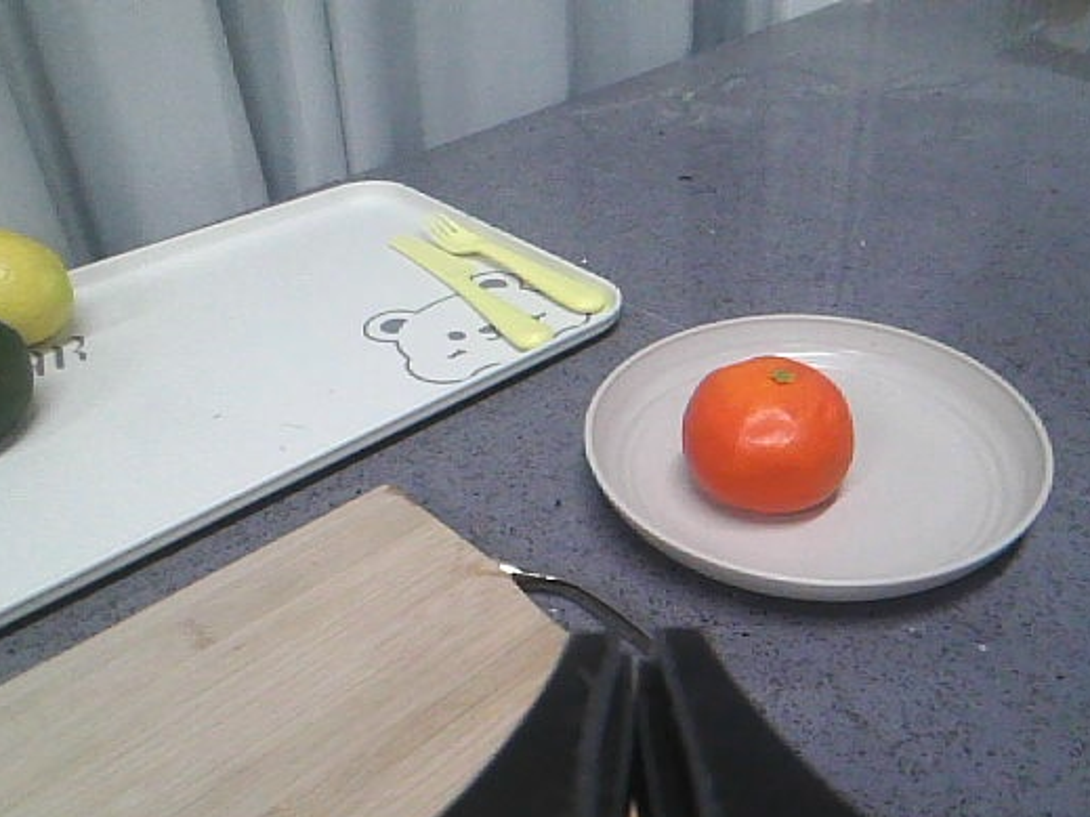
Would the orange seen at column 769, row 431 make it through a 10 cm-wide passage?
Yep
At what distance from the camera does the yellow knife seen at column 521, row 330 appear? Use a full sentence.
The photo places the yellow knife seen at column 521, row 330 at a depth of 55.8 cm.
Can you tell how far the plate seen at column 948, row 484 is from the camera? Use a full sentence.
The depth of the plate seen at column 948, row 484 is 45.5 cm.
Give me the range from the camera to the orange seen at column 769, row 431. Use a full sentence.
The range from the camera to the orange seen at column 769, row 431 is 41.1 cm.
